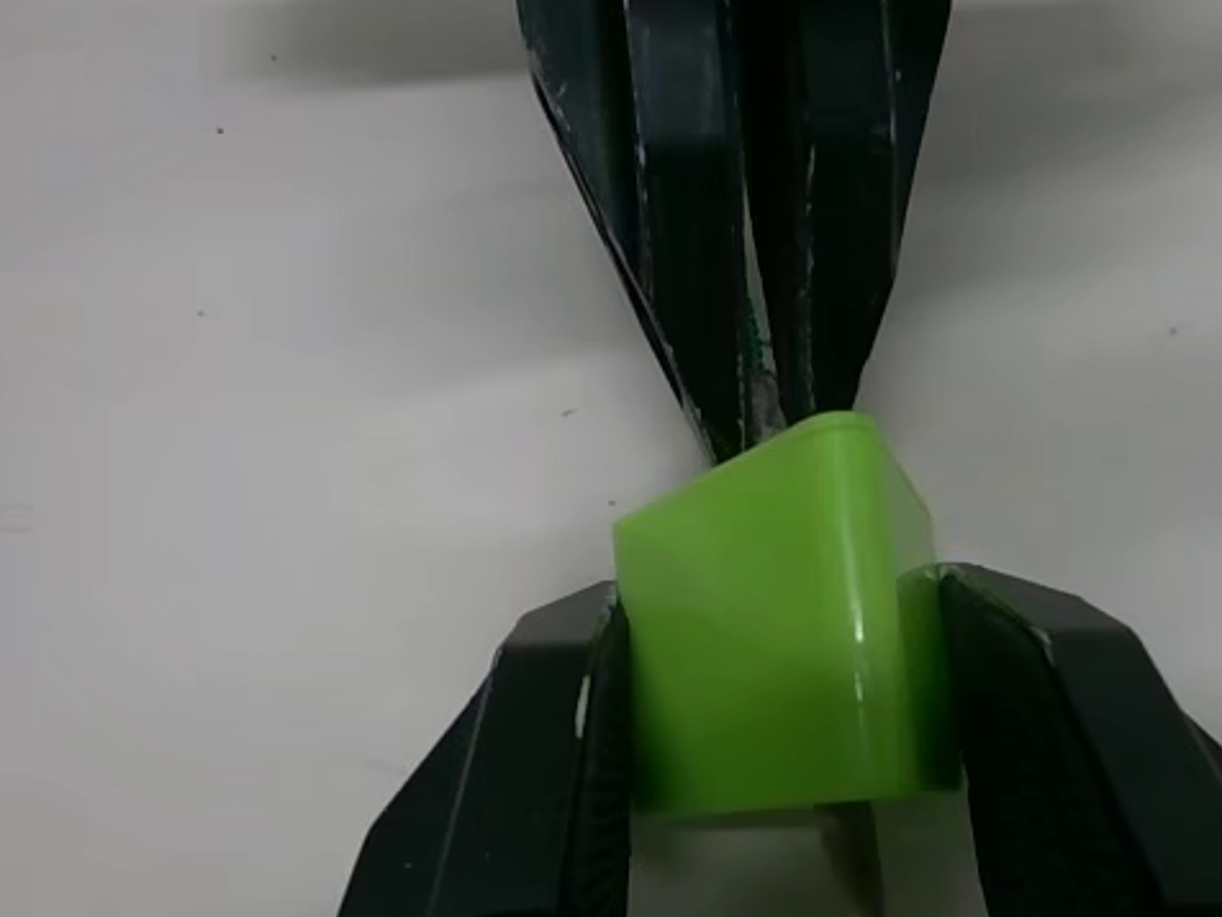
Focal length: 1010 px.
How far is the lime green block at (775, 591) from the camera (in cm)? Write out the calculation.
True size: about 2.9 cm
Opposite edges: (760, 445), (799, 805)
Apparent size = sqrt((799 - 760)^2 + (805 - 445)^2) = 362 px
Depth = focal length * true size / apparent size = 1010 * 2.9 / 362 = 8.1 cm
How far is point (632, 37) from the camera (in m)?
0.080
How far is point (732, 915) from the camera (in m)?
0.087
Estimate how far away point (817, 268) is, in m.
0.083
